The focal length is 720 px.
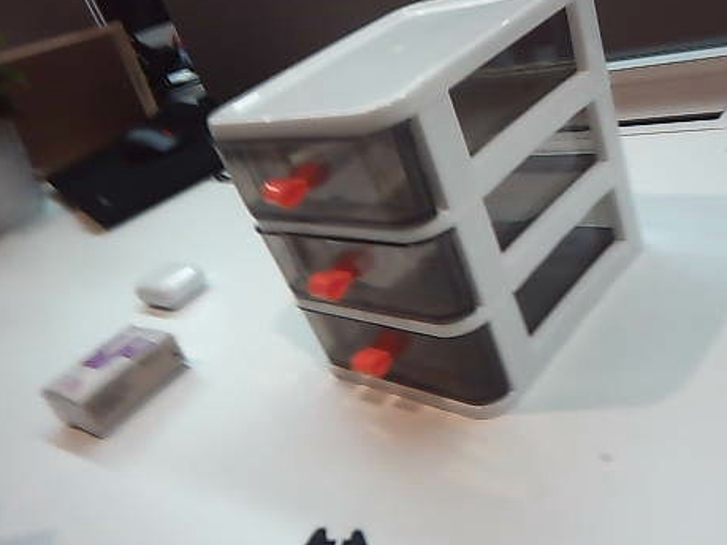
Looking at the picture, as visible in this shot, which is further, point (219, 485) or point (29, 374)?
point (29, 374)

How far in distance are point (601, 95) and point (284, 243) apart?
0.18 meters

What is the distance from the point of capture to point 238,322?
533 millimetres

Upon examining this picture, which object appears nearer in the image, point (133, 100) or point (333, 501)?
point (333, 501)

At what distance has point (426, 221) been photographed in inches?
11.70

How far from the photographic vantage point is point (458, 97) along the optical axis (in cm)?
31.8

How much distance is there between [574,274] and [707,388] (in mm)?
101

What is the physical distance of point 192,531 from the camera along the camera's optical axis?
35.8 centimetres

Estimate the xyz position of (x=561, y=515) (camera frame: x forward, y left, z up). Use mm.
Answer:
(282, -79, -97)

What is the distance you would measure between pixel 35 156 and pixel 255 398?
91.6 cm

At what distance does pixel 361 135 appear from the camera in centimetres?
28.1

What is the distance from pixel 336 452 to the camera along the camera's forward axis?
36.7 centimetres

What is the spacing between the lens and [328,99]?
316mm

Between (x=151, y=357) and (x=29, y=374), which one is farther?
(x=29, y=374)

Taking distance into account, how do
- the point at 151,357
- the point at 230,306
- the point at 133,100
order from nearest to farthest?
the point at 151,357, the point at 230,306, the point at 133,100

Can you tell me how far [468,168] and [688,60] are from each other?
46.3 centimetres

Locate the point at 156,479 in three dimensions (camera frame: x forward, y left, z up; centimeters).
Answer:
(40.5, 11.4, -11.4)

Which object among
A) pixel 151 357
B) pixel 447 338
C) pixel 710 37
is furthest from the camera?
pixel 710 37

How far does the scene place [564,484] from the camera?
0.966 ft

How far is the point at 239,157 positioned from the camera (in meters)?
0.35

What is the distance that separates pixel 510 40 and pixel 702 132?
0.28 m

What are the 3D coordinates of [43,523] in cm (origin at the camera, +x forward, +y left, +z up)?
(40.9, 17.6, -13.8)

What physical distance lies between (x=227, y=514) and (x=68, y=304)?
0.40m
